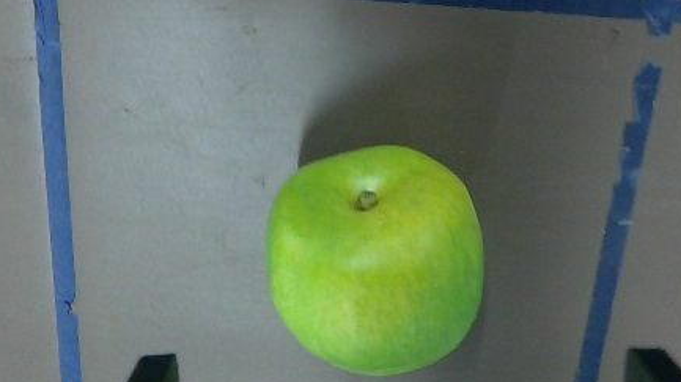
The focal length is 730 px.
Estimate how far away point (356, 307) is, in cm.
23.8
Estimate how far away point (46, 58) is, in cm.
29.4
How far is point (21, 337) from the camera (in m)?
0.34
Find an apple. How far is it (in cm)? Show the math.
Position in the image: (373, 227)
Endpoints: (268, 260), (483, 260)
Span in the image = 483 − 268 = 215 px
True span ≈ 7.5 cm
Depth = focal length × true span ÷ span in the image = 730 × 7.5 ÷ 215 = 25.5 cm
